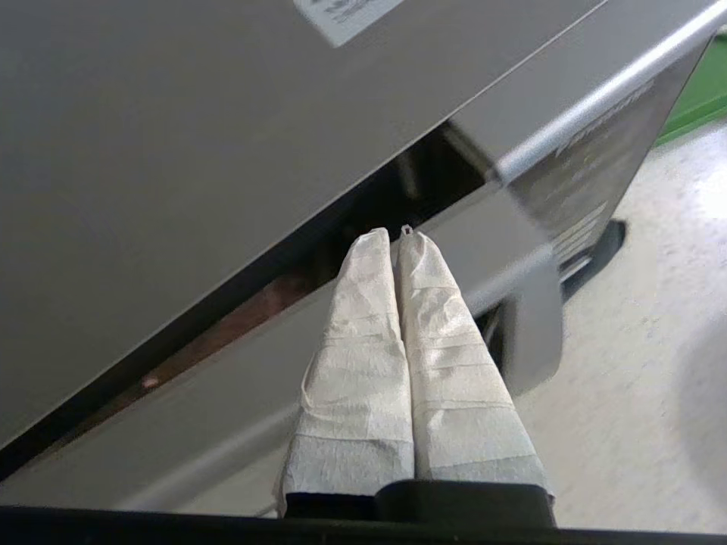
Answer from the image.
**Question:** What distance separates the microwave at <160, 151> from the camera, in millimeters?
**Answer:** 199

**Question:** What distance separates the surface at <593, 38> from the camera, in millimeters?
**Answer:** 168

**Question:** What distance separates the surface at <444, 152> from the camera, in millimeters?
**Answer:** 176

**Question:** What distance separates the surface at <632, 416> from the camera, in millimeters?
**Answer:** 383

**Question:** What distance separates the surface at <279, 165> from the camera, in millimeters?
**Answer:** 182

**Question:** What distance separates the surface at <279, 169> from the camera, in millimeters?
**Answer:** 181

